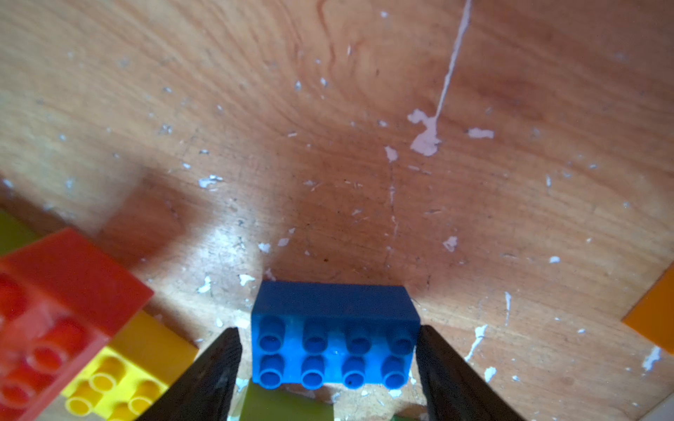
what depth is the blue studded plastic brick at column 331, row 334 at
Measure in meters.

About 0.090 meters from the camera.

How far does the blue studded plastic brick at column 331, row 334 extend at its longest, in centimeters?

Estimated 6.2 centimeters.

